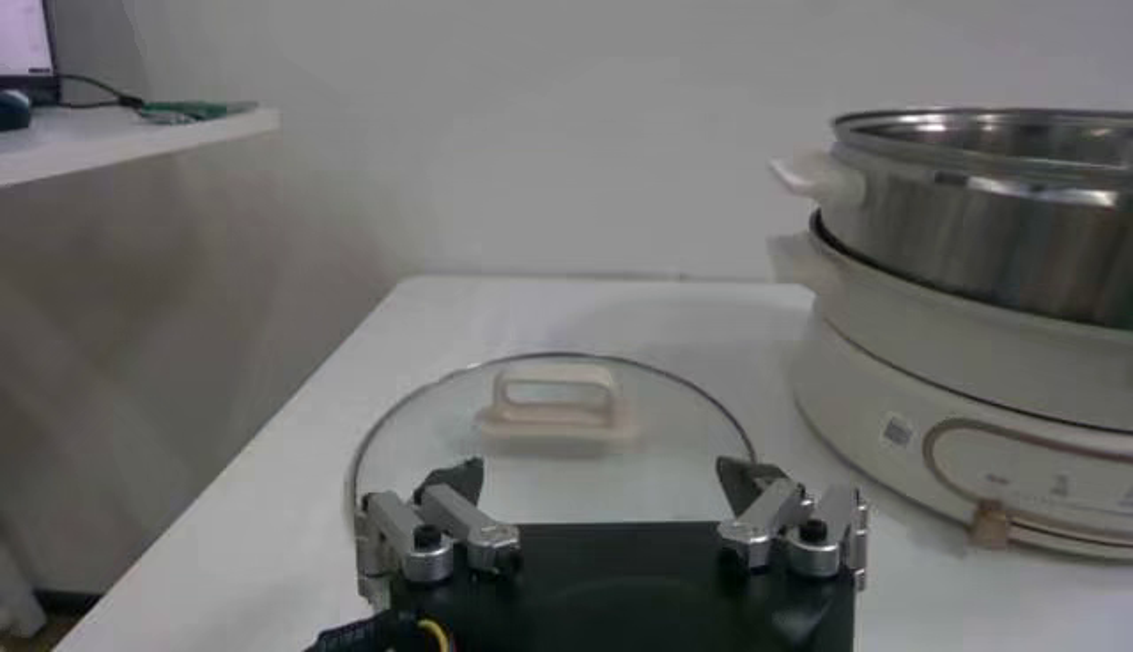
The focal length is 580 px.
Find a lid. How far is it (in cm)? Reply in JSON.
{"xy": [599, 434], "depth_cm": 40.0}
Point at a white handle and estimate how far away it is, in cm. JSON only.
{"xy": [811, 176], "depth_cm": 36.4}
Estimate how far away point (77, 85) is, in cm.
67.5
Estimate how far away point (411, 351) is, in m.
0.573
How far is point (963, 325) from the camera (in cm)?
30.9
